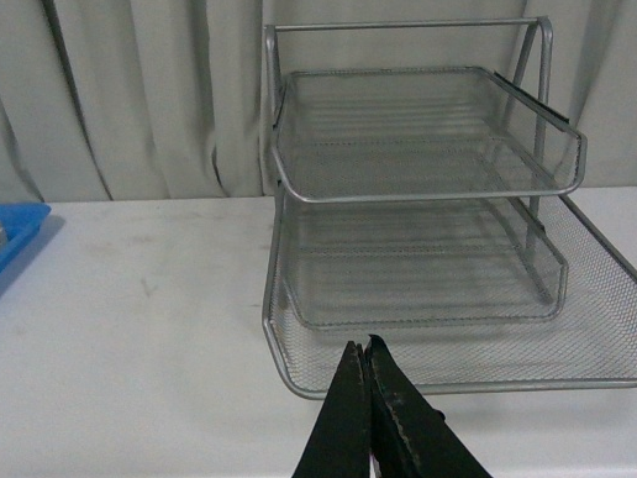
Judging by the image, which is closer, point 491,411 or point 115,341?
point 491,411

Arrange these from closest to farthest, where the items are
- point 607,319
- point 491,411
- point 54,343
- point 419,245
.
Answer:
point 607,319 → point 491,411 → point 54,343 → point 419,245

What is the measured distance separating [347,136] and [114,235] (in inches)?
13.92

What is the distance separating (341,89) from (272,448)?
0.470 m

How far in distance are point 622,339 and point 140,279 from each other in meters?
0.483

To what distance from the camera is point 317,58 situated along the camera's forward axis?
646 millimetres

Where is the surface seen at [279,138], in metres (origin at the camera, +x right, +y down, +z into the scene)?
(-0.036, -0.092, 0.450)

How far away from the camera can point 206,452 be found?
0.381 meters

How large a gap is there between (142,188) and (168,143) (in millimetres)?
100

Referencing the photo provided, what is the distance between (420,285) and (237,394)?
24.2 cm

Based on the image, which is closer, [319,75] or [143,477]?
[143,477]

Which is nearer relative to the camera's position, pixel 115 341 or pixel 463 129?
pixel 115 341

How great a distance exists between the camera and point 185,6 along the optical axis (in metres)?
0.588

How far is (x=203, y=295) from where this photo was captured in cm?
55.2

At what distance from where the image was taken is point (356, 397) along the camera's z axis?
8.0 cm

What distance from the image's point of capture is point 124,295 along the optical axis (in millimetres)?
553

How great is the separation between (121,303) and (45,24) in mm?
370

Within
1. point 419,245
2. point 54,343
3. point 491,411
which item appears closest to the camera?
point 491,411

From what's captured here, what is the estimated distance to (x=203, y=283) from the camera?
57.2 centimetres

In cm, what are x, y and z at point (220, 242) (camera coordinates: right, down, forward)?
(-13.0, 0.5, 64.6)

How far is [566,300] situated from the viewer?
0.425m

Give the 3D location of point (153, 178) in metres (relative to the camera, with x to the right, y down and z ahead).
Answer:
(-0.247, -0.091, 0.729)

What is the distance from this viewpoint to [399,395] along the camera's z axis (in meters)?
0.080
